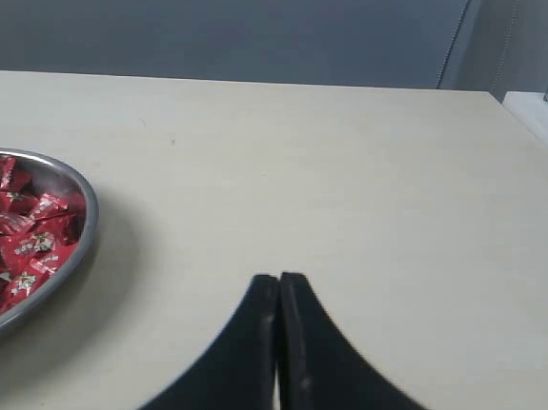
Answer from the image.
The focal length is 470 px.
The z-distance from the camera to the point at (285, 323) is 93 mm.
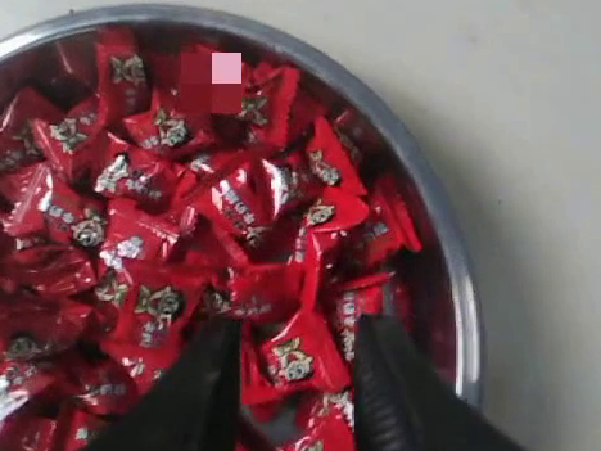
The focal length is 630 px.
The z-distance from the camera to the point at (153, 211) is 242 mm.
